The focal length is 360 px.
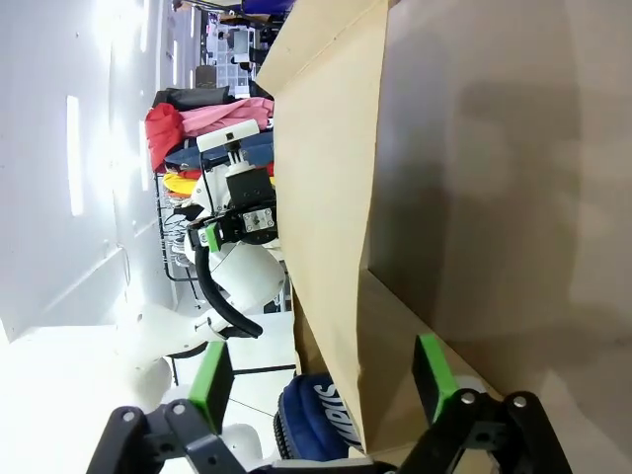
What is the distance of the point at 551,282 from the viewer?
130 millimetres

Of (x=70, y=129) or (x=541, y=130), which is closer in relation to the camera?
(x=541, y=130)

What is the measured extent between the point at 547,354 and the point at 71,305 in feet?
10.99

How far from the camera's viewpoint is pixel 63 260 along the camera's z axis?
252.0cm

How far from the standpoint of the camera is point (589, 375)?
0.349 feet

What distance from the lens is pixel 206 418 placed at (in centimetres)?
10.1

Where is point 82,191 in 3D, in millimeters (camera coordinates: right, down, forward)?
(-2246, -518, 2913)

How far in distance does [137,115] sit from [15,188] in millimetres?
3041

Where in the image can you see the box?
(474, 177)

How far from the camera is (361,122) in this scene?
0.12m

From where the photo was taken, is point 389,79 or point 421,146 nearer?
point 421,146

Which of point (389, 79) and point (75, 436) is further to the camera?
point (75, 436)

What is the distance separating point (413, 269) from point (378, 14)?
0.20 m

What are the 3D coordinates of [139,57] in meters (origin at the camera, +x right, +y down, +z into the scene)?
(-2.613, -2.774, 4.358)

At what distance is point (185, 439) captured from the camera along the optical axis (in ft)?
0.27

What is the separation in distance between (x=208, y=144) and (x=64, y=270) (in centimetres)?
295.2

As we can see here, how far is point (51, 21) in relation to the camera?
1962mm

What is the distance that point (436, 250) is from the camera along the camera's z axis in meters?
0.23
